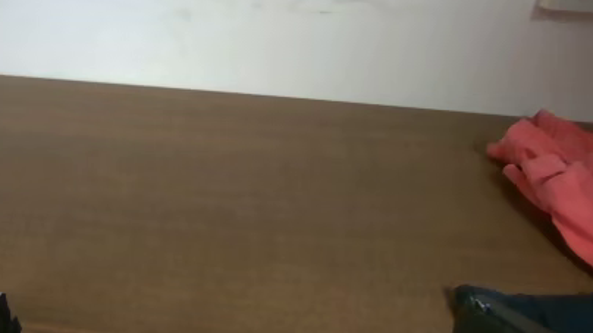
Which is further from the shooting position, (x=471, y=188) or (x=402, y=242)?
(x=471, y=188)

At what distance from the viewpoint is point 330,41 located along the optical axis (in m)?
0.599

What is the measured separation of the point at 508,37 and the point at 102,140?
1.646ft

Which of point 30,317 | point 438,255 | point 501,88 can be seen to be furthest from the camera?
point 501,88

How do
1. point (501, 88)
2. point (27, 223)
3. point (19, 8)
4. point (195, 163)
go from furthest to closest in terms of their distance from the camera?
point (501, 88) > point (19, 8) > point (195, 163) > point (27, 223)

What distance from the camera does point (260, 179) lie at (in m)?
0.454

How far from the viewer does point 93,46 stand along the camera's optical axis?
0.573 meters

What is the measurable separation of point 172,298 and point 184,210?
9.7 cm

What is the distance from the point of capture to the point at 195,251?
0.358 metres

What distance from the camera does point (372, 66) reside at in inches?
24.48

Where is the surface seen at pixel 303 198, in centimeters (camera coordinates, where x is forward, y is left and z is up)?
(43.8, -0.5, -2.9)

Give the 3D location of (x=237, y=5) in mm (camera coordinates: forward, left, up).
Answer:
(564, 72, 195)

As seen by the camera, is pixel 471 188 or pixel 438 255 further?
pixel 471 188

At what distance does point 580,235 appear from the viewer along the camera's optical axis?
16.54 inches

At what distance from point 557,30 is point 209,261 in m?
0.524

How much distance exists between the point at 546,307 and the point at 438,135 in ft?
0.877

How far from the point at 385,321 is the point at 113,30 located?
46.0 cm

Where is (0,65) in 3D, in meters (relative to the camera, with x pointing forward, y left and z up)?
(0.575, 0.388, 0.133)

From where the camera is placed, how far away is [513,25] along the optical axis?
2.002 ft

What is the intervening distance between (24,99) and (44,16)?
10.8 cm

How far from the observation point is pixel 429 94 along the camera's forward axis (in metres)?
0.649

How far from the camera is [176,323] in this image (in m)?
0.300

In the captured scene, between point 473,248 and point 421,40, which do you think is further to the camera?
point 421,40
